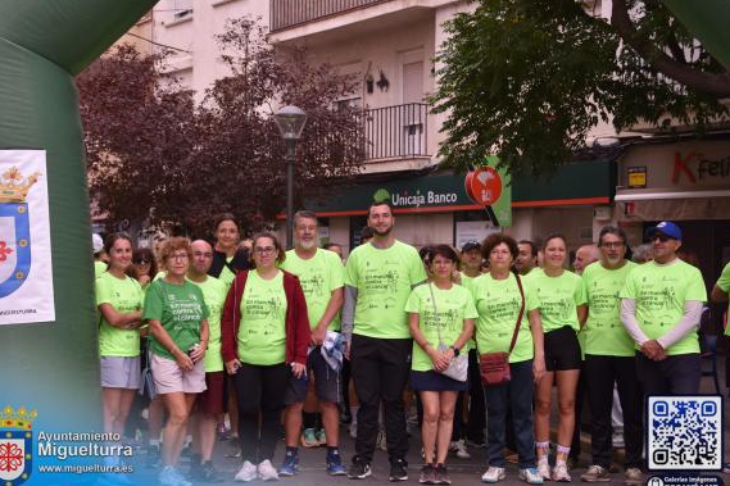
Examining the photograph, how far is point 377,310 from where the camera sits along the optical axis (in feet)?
29.8

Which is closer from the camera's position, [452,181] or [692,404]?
[692,404]

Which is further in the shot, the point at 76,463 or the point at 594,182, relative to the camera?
the point at 594,182

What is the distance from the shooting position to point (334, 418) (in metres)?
9.35

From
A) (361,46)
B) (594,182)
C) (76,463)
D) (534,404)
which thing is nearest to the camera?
(76,463)

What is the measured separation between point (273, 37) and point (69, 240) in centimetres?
2044

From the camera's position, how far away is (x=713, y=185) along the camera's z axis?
18751mm

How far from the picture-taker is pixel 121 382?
29.3 ft

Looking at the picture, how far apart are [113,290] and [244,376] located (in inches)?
45.2

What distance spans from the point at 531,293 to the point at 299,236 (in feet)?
5.96

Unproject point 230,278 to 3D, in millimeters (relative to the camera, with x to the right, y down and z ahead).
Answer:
(-1098, 293, 10160)

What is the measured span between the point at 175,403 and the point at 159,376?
0.70ft

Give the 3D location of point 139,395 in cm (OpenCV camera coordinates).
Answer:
(-188, 127, 1035)

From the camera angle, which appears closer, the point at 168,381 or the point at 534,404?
the point at 168,381

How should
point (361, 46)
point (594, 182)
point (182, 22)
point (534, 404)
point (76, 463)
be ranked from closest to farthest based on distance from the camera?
point (76, 463), point (534, 404), point (594, 182), point (361, 46), point (182, 22)

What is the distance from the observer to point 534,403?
1026cm

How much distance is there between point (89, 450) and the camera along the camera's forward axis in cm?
718

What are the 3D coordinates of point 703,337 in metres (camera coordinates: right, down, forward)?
(3.35, 0.94, 12.36)

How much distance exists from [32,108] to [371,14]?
59.4 ft

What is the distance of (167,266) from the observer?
8.68 meters

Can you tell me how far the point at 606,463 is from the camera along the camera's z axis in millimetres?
9225

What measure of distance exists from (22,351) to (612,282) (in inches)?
174

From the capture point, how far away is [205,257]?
901 centimetres
